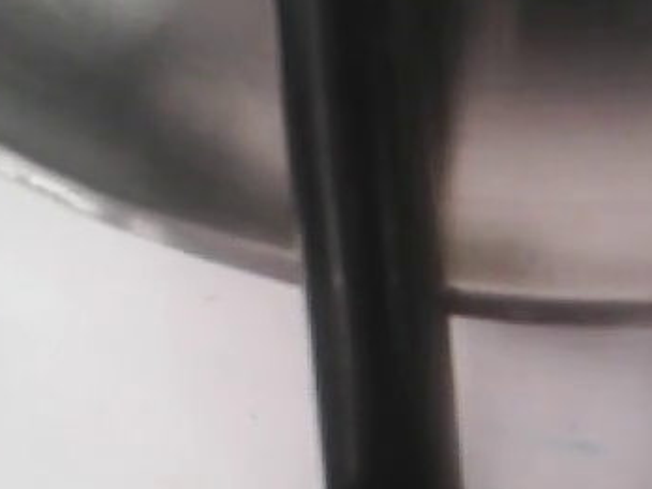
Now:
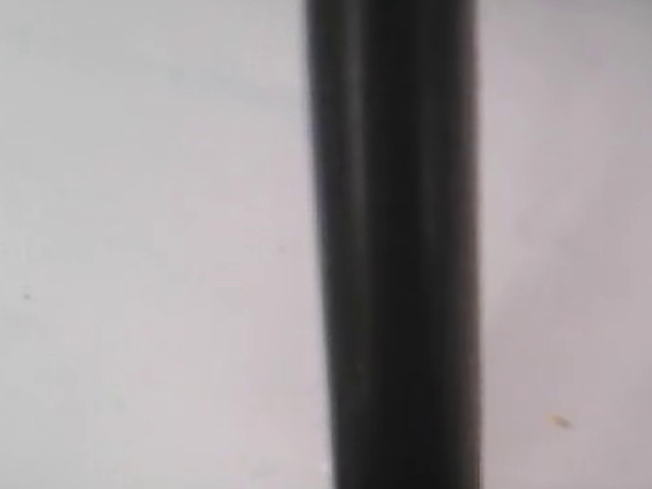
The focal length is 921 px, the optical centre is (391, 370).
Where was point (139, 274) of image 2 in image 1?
out of view
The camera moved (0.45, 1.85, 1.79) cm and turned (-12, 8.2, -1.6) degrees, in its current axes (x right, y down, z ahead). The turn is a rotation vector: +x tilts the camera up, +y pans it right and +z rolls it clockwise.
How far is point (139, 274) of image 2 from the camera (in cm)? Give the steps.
In image 1: out of view, so can't triangulate
Depth ≈ 13.1 cm
